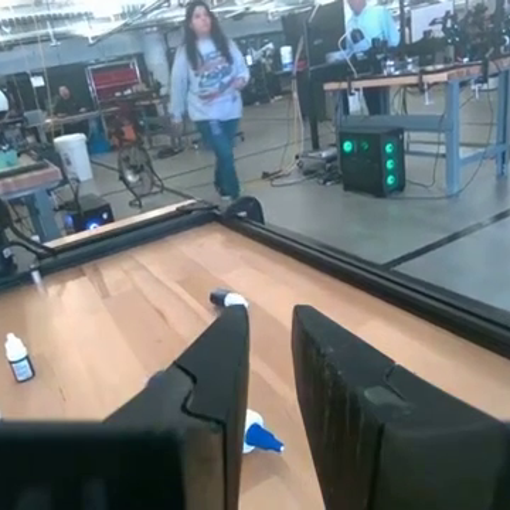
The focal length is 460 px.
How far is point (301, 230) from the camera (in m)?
3.11
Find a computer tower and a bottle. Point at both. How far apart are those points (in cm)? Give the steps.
Computer tower: pixel (371, 148), depth ≈ 334.6 cm
Bottle: pixel (16, 352), depth ≈ 44.6 cm
Offset across the image ≈ 151.3 cm
Depth offset = 334.6 − 44.6 = 290.0 cm
Distance = √(offset across the image² + depth offset²) = √(151.3² + 290.0²) = 327.1 cm
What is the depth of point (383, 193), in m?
3.38
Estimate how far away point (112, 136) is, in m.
4.30
